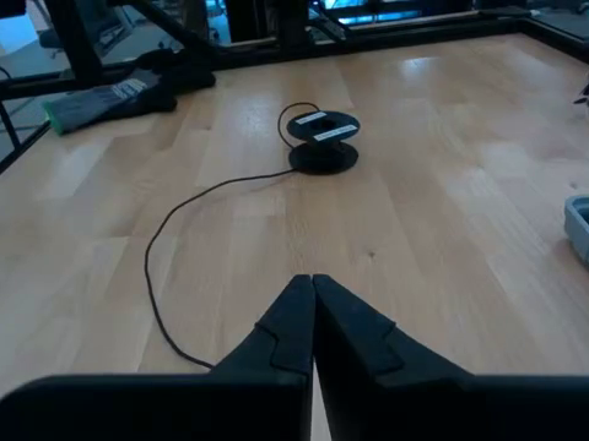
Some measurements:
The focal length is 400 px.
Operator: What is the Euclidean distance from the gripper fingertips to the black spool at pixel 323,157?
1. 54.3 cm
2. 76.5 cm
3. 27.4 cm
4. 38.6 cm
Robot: 3.
